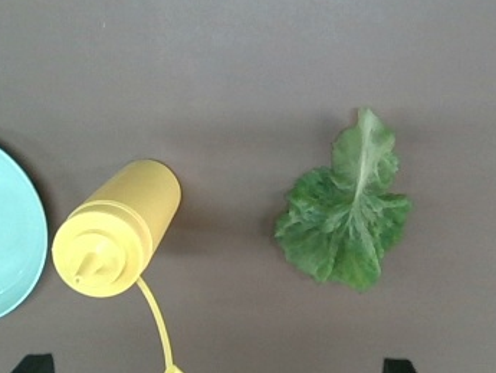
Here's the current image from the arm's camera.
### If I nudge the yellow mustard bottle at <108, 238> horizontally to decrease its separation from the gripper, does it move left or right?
Right

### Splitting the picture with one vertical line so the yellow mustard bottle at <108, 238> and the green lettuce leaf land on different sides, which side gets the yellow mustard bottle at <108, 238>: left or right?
Left

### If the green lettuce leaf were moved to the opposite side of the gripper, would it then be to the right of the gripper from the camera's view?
No

